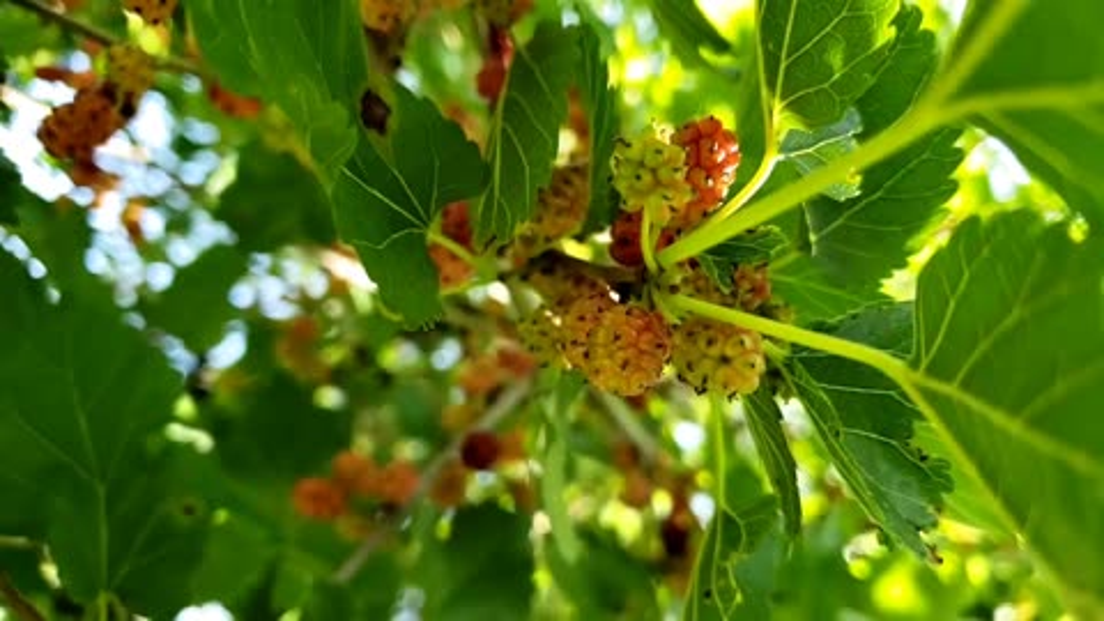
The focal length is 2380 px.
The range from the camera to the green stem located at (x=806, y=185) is 0.32 meters.
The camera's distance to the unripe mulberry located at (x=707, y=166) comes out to 0.35 meters.
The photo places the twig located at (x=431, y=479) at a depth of 0.51 meters.
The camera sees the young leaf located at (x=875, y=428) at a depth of 0.36 meters.
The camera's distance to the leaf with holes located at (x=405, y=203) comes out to 0.36 meters.
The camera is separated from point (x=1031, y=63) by 0.27 meters.
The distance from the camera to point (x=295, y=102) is 0.33 meters.
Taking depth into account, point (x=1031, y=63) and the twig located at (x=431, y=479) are 0.26 meters apart.
